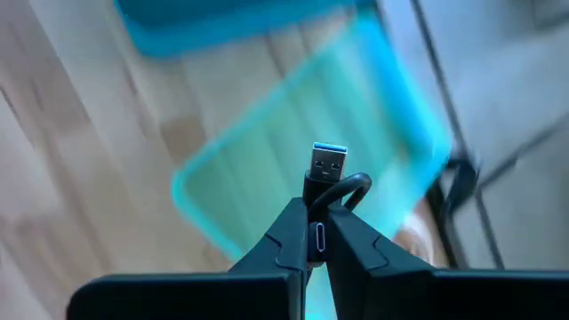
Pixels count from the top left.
Range to the surface at 60,142?
(A) 228 mm
(B) 124 mm
(C) 68 mm
(D) 420 mm
A
How far back from the surface at 318,181 is the surface at 28,196 along the optical axis?
(A) 284 mm
(B) 449 mm
(C) 113 mm
(D) 179 mm
C
Is the surface at 188,298 at less than 10 mm from the camera?
(A) Yes
(B) No
B
What's the z-distance of the surface at 442,44 from the camera?
(A) 1734 mm
(B) 1109 mm
A
What is the depth value of the surface at 86,182?
(A) 157 mm
(B) 236 mm
(C) 105 mm
(D) 353 mm
B
From this vantage point, how far off is the surface at 516,149?
(A) 950 mm
(B) 2049 mm
B
Tell me the distance between the surface at 516,149 and the surface at 28,196.
(A) 689 mm
(B) 1665 mm
(C) 2588 mm
(D) 1071 mm
C
